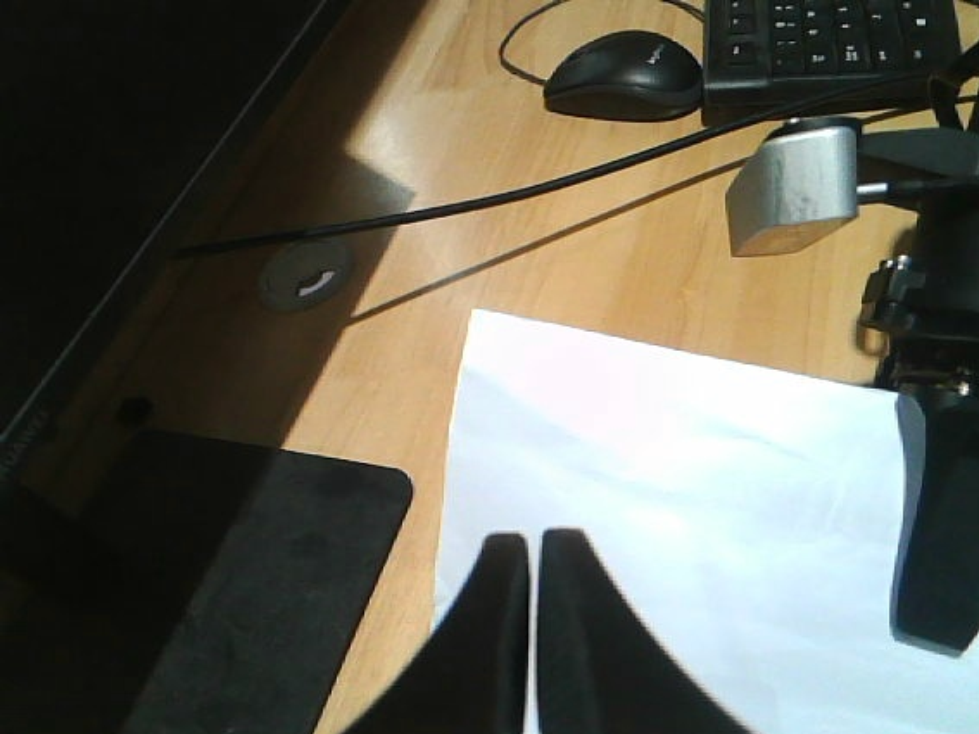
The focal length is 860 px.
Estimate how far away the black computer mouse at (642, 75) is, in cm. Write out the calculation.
Actual size ≈ 9.8 cm
Edges: (551, 75), (700, 75)
Apparent size = 700 − 551 = 149 px
Distance = focal length × actual size / apparent size = 860 × 9.8 / 149 = 56.6 cm
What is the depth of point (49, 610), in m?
0.427
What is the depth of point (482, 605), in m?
0.095
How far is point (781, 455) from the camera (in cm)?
27.1
